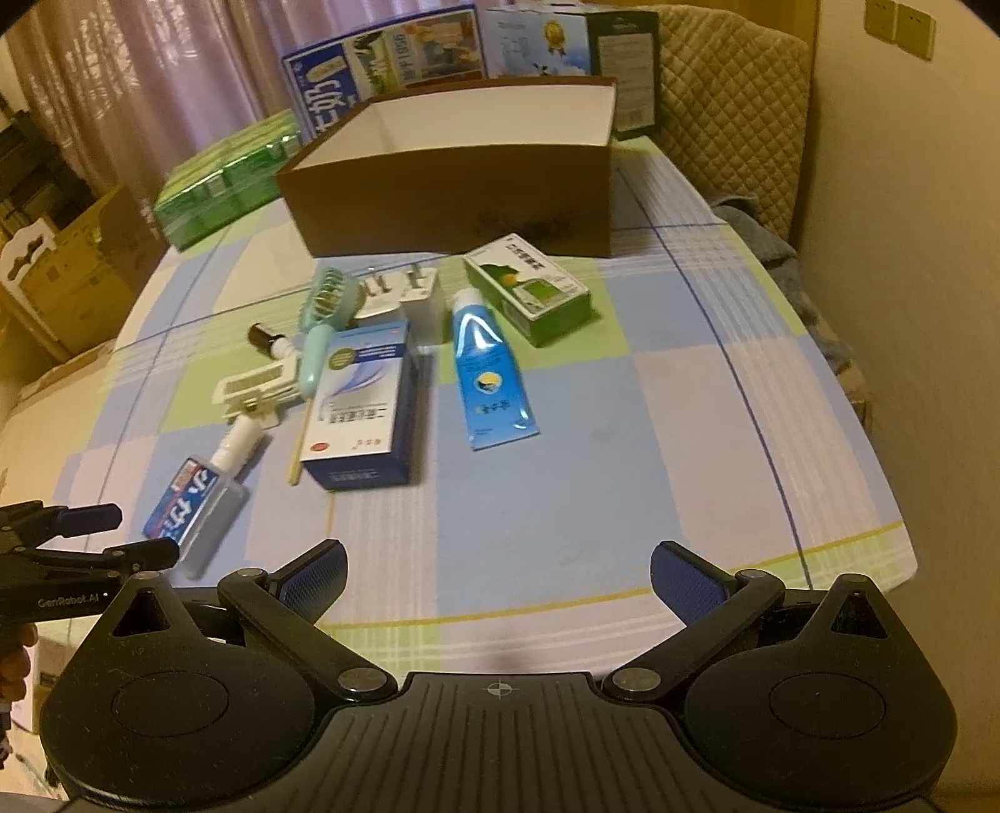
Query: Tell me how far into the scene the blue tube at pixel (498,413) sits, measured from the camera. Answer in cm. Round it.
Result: 32
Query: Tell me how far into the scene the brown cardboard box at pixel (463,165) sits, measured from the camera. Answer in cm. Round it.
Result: 36
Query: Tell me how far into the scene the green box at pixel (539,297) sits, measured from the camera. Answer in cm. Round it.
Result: 35
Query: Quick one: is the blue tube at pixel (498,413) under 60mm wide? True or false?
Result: true
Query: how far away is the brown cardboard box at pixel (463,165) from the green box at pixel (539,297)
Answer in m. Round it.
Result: 0.14
